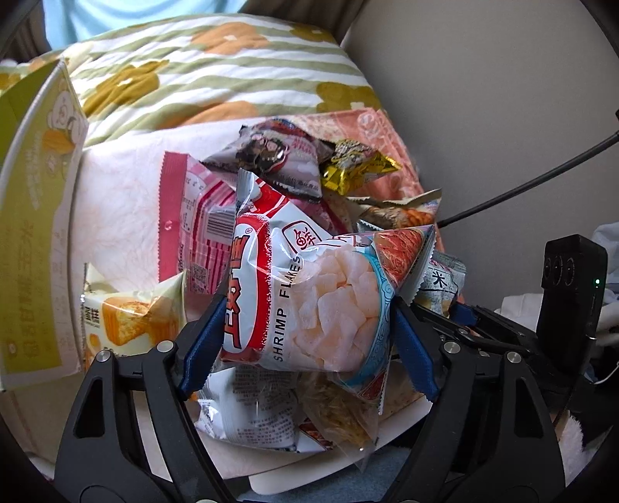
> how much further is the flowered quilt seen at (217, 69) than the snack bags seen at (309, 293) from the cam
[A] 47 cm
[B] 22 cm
A
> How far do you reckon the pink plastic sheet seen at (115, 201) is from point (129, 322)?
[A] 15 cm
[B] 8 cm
A
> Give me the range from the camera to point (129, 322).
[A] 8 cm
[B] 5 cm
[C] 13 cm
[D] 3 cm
C
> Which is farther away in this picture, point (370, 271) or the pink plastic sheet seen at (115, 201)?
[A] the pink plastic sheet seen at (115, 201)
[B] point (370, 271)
A
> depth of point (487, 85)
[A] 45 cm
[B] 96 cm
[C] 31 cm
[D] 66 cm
A
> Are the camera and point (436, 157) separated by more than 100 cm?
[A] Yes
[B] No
B
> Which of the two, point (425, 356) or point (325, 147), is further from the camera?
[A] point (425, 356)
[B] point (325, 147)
B
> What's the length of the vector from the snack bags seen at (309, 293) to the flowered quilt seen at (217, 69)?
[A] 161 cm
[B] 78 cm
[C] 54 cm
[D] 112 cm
B
